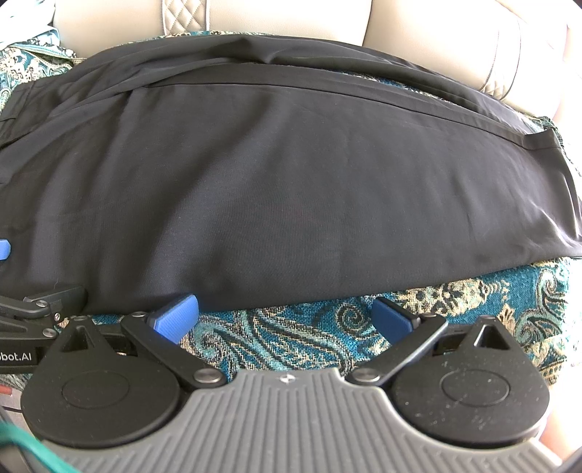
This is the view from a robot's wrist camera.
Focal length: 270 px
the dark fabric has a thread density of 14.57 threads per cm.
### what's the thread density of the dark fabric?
14.57 threads per cm

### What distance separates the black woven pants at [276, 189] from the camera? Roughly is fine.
Its depth is about 22 centimetres.

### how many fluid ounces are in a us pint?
16 fluid ounces

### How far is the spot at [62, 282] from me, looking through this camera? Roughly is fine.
Depth: 16 centimetres.

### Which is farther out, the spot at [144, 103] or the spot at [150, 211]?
The spot at [144, 103] lies farther out.

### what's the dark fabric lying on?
it's lying on a teal and cream patterned cloth.

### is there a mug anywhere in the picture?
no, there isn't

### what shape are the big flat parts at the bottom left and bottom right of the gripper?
they're round, like discs.

